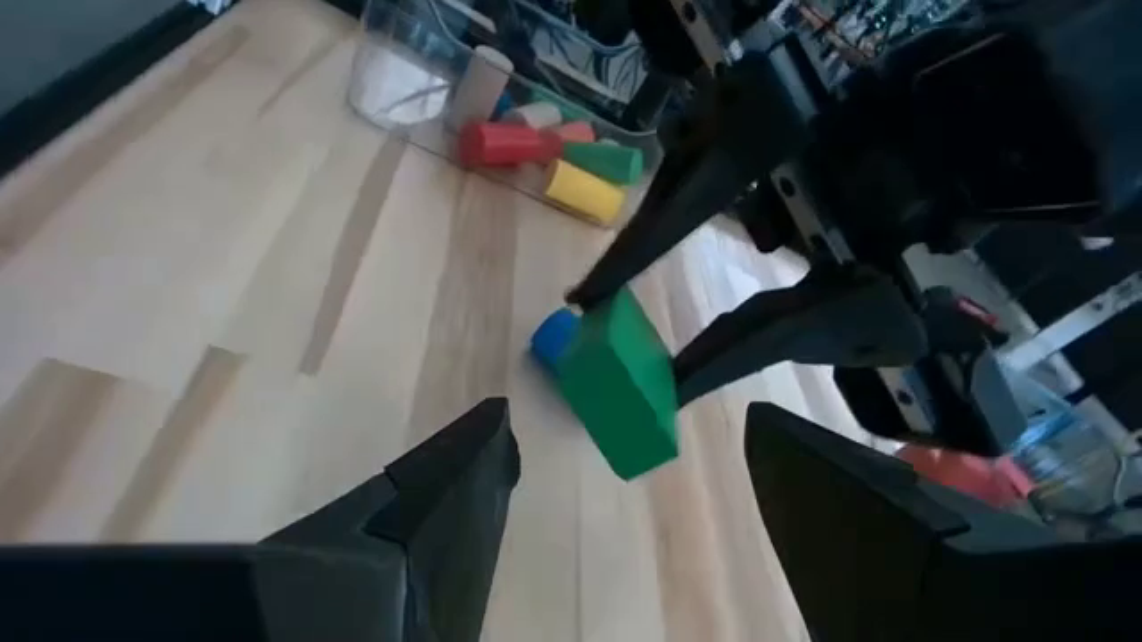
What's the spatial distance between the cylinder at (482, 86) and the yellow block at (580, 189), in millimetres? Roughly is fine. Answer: It comes to 104 mm.
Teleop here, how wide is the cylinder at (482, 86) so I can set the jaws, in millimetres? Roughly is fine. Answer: About 30 mm across.
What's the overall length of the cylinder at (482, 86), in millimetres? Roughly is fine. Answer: 62 mm or so.
